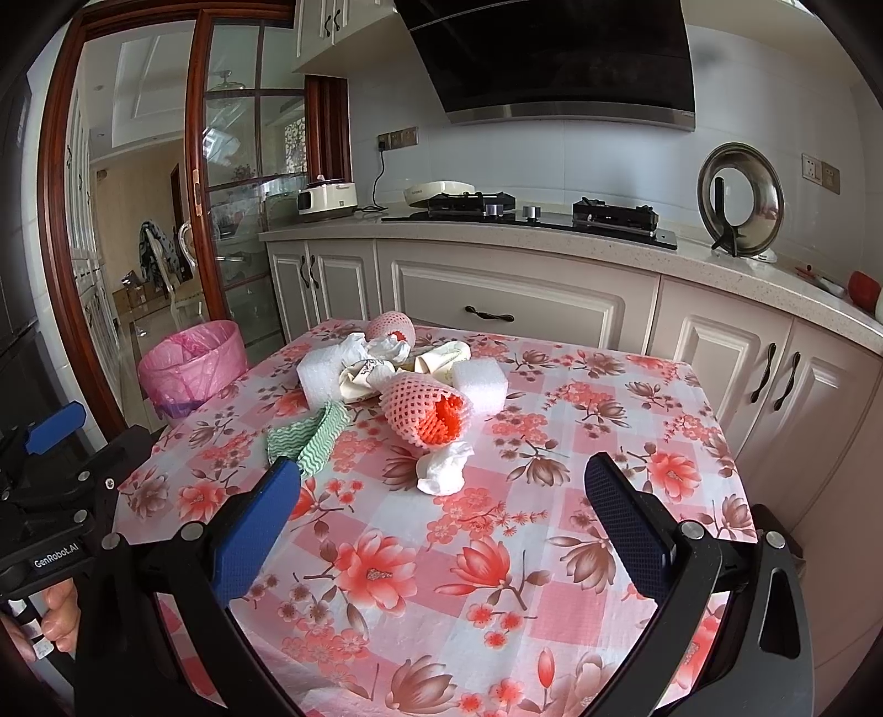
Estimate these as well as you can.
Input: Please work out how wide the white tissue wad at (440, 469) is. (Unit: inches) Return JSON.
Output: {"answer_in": 1.8}
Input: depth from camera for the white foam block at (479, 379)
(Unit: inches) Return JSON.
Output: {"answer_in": 16.8}
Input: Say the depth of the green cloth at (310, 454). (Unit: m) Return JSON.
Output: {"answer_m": 0.332}
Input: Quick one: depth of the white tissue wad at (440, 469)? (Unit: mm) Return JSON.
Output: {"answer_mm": 313}
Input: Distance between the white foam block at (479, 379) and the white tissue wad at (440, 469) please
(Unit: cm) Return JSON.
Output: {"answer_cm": 14.8}
